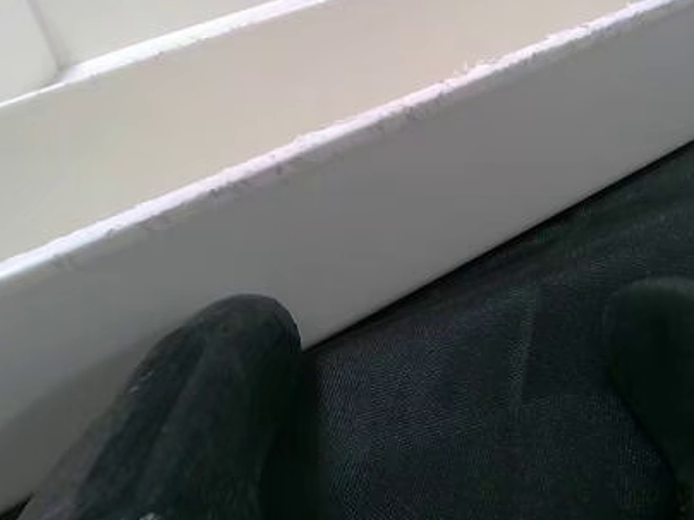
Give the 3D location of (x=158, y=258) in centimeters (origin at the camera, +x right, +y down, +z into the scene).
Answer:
(-2.2, 0.0, 8.2)

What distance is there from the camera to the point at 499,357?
10.4 cm

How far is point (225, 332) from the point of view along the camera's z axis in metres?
0.08

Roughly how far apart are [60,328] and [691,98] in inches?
4.58

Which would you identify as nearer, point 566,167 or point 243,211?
point 243,211

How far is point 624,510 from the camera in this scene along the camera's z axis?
83mm

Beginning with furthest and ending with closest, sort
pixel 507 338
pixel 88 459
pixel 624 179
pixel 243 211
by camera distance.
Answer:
pixel 624 179 > pixel 507 338 > pixel 243 211 > pixel 88 459

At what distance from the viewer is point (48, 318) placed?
0.08m

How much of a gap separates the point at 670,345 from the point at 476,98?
0.139 ft

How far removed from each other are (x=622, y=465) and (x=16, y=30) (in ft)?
0.64

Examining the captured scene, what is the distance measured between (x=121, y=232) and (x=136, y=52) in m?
0.17

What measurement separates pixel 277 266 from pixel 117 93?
1.99 inches

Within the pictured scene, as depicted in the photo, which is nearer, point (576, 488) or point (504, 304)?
point (576, 488)

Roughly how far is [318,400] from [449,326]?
0.02 m

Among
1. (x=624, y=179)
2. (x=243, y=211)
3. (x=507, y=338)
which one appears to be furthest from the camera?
(x=624, y=179)

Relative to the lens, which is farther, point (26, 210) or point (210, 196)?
point (26, 210)

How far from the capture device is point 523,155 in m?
0.11

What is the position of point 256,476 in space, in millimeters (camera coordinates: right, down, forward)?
(-11, 26, 84)

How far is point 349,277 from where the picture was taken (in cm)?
10.3

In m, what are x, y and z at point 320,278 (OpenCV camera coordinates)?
(-0.004, 0.003, 0.100)

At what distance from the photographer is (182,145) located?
13.1 centimetres

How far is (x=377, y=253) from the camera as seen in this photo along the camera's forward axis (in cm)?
10.3

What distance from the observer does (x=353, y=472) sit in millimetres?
92
